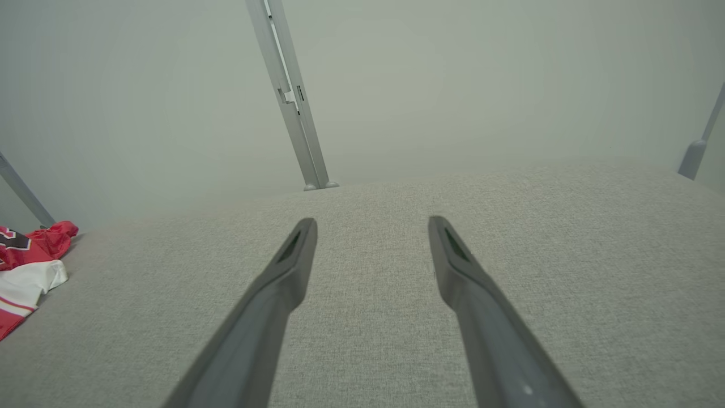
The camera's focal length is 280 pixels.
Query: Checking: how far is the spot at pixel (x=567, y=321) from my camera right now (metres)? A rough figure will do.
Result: Approx. 0.20 m.
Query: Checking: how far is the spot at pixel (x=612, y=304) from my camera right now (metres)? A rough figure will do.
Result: Approx. 0.20 m.
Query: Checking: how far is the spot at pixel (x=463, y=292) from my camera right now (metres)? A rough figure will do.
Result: Approx. 0.08 m.
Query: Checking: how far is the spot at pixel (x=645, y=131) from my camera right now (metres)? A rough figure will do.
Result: Approx. 0.65 m.
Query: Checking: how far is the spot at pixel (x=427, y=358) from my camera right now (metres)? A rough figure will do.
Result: Approx. 0.20 m.
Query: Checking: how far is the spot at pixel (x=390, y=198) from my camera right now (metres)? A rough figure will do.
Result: Approx. 0.40 m.
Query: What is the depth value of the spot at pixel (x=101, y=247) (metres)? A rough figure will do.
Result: Approx. 0.44 m.
